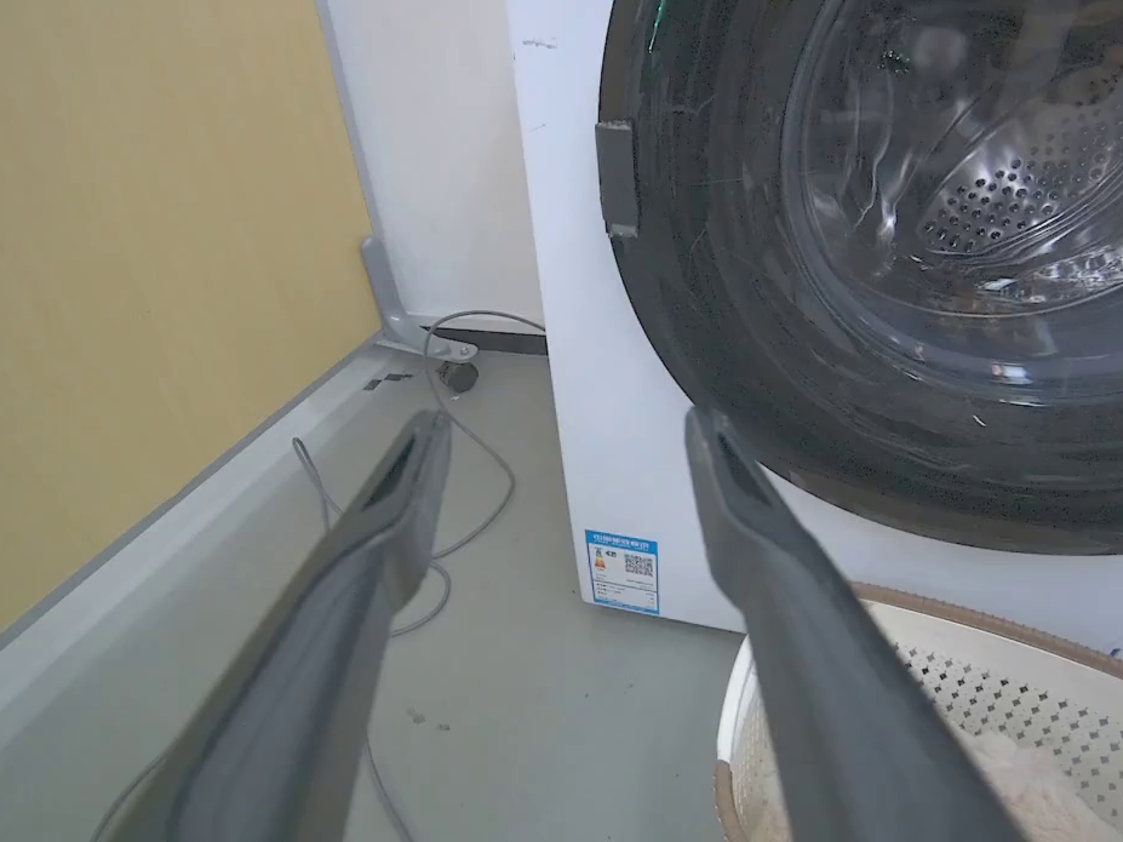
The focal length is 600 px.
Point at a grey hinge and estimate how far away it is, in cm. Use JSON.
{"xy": [614, 176], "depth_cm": 32.4}
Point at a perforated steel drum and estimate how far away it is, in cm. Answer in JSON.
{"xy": [1020, 176], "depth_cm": 34.1}
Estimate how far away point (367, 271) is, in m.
1.068
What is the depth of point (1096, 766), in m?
0.403
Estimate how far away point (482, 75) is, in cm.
89.1
